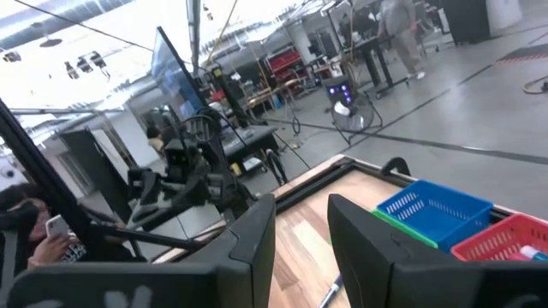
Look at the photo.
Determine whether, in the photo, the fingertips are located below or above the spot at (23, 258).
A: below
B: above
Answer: B
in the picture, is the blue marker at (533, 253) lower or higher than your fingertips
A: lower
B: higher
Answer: A
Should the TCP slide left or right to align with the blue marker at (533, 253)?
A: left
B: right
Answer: B
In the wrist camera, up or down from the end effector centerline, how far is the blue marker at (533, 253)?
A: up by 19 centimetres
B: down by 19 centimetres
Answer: B
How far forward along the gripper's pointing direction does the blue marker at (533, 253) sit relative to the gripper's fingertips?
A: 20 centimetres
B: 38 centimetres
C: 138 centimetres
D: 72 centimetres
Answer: A
